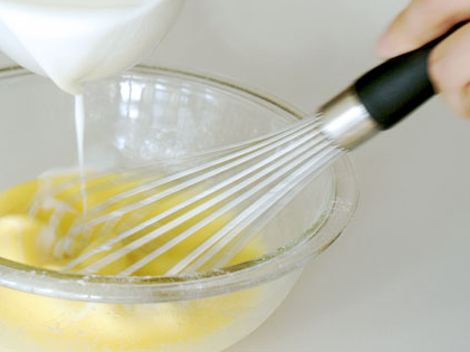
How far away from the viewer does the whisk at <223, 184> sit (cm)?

53.0

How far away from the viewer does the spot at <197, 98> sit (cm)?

62.2

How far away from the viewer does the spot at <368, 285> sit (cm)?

59.3

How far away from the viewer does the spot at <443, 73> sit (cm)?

49.2

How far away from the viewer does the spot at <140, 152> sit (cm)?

63.7

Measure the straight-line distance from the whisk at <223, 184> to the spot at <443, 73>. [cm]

10.9

